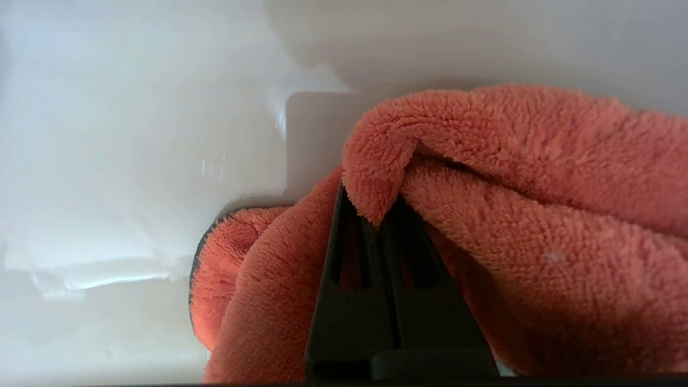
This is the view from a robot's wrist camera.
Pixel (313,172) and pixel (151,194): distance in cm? approx. 6.1 centimeters
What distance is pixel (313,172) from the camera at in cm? approx. 12.6 centimeters
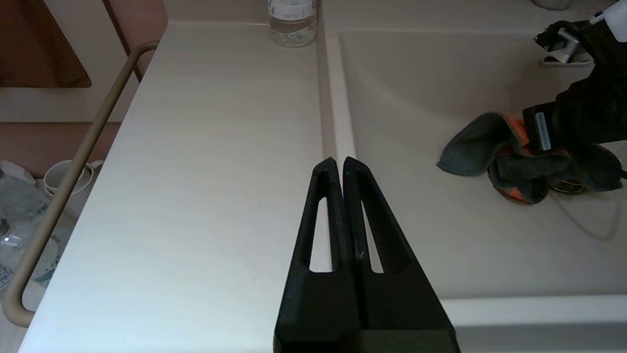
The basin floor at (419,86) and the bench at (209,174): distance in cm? approx. 34.0 centimeters
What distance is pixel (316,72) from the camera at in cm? approx. 52.6 centimeters
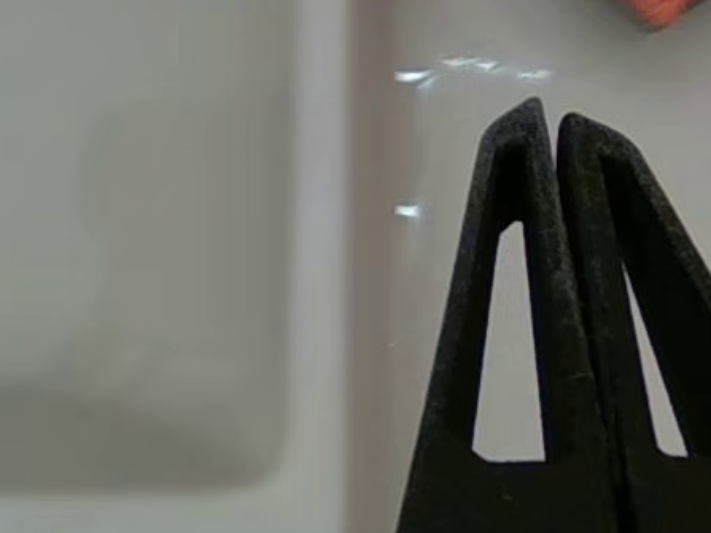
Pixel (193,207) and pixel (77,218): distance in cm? approx. 4.6 centimeters
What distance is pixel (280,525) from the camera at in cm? approx. 27.2 centimeters
